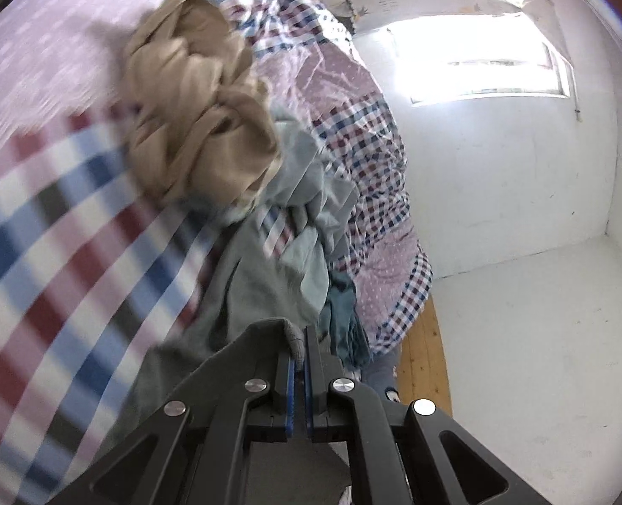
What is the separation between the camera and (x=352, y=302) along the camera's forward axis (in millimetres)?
674

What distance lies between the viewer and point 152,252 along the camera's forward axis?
179 millimetres

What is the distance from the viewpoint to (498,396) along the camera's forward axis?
91.7 centimetres

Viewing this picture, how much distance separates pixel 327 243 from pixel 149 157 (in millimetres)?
516

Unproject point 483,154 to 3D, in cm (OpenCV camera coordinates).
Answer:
(94.9, -54.9, 113.0)

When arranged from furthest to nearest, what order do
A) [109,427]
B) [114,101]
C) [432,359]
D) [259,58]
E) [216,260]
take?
[432,359], [259,58], [216,260], [114,101], [109,427]

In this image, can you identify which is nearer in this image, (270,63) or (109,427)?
(109,427)

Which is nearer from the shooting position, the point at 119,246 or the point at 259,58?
the point at 119,246

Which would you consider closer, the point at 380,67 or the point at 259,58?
the point at 259,58

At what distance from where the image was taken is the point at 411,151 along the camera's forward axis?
120.4 cm

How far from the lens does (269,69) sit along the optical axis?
46.1 centimetres

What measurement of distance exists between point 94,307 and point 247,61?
325 millimetres

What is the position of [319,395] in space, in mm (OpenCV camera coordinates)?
(3, 44, 72)

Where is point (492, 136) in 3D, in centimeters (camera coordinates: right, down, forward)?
(98.7, -63.9, 105.8)

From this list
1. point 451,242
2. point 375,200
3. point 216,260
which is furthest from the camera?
point 451,242

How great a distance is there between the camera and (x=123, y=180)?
158mm

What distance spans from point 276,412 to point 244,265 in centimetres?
22.6

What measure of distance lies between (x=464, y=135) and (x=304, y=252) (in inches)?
46.64

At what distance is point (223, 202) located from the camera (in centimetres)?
19.8

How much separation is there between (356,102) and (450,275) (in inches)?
54.64

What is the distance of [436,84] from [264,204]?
4.026ft

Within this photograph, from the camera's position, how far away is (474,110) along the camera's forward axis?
100.3 cm

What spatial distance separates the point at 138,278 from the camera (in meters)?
0.162
